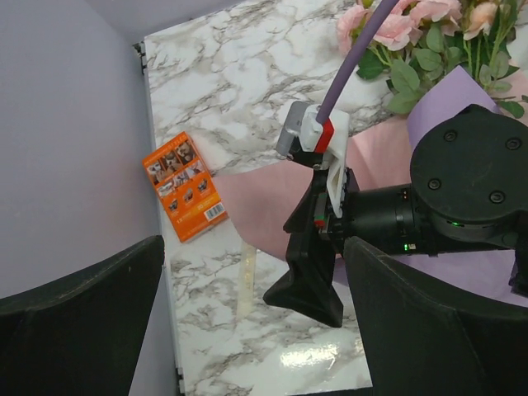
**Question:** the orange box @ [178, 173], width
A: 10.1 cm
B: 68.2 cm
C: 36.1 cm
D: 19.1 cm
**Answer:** A

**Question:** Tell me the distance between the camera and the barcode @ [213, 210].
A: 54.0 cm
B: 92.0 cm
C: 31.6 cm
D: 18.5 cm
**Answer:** A

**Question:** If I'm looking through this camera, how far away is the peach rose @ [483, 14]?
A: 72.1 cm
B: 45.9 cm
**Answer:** B

